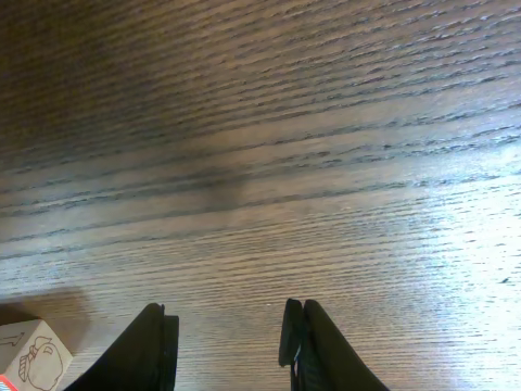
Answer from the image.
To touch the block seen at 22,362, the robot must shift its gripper 8 centimetres to the left, 6 centimetres down and 4 centimetres forward.
